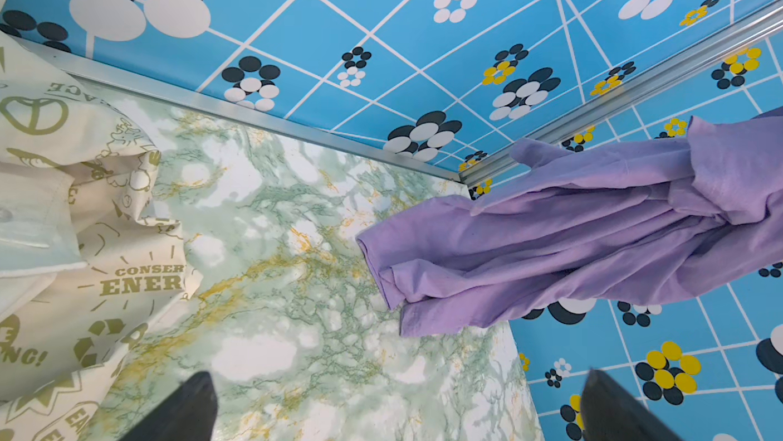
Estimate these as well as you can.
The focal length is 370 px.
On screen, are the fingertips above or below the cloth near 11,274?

Below.

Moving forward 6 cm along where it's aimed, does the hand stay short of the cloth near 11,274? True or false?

True.

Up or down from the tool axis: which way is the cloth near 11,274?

Down.

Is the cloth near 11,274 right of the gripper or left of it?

Left.

